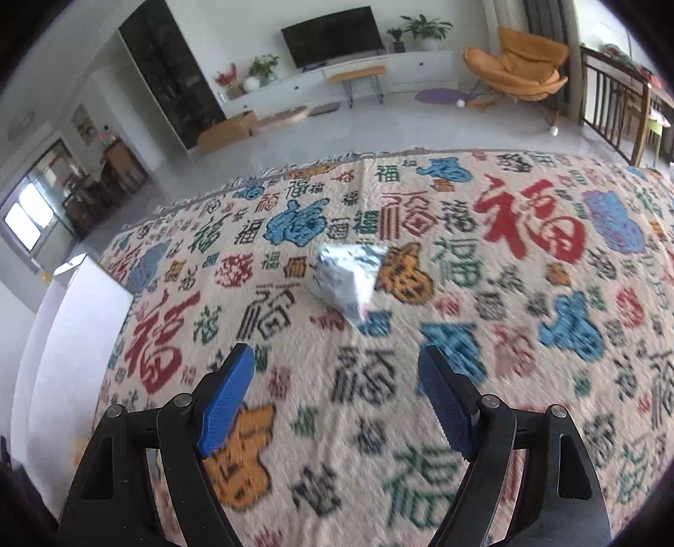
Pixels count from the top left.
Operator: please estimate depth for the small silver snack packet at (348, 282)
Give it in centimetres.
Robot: 17
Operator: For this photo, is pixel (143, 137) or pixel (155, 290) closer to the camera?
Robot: pixel (155, 290)
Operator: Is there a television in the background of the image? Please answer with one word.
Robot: Yes
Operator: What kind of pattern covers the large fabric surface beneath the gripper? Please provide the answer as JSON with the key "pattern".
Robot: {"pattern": "multicoloured Chinese characters and decorative motifs on a beige background"}
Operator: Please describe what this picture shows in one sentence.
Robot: A two-fingered gripper is positioned above a patterned fabric surface on which a small shiny silver item rests, with a bright living area in the background.
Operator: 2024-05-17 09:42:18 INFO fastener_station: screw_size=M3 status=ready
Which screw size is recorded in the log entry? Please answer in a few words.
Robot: Screw size M3
